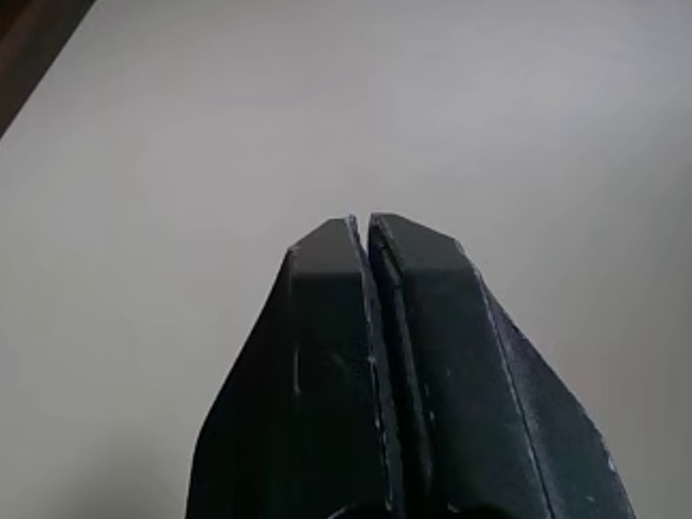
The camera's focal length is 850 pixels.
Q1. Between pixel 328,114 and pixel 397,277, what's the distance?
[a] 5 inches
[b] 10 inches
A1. a

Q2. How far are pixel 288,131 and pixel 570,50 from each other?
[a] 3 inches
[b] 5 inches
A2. a

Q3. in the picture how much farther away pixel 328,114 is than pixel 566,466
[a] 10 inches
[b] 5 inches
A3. b

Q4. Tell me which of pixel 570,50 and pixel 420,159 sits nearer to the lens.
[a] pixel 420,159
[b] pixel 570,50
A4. a

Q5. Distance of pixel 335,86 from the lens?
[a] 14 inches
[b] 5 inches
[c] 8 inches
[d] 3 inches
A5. c

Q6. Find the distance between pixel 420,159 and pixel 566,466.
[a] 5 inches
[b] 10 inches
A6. a

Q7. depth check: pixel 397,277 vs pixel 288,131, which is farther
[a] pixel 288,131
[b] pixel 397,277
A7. a

